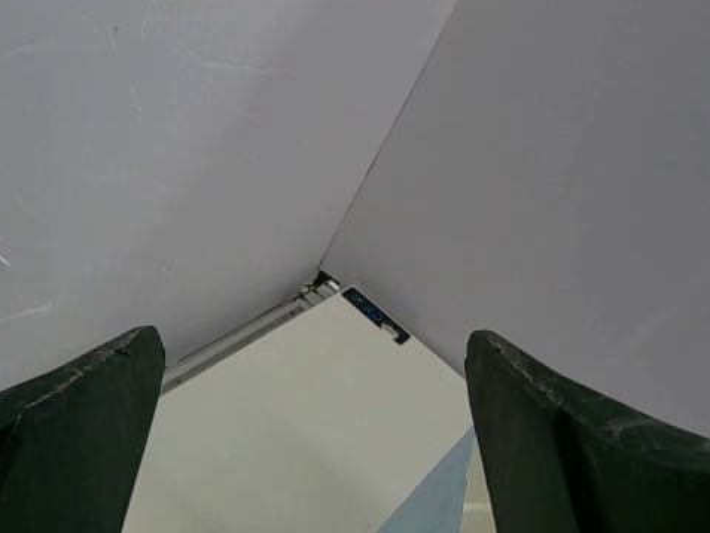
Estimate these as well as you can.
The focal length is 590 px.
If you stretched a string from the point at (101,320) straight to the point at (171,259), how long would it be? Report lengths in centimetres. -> Approx. 7.7 centimetres.
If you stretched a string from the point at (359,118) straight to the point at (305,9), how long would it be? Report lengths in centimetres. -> Approx. 20.7 centimetres.
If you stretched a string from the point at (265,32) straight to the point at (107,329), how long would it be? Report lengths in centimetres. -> Approx. 27.6 centimetres.
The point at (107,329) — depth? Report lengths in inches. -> Approx. 19.3 inches.
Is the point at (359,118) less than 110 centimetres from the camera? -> Yes.
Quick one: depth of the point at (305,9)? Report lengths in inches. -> Approx. 17.0 inches.
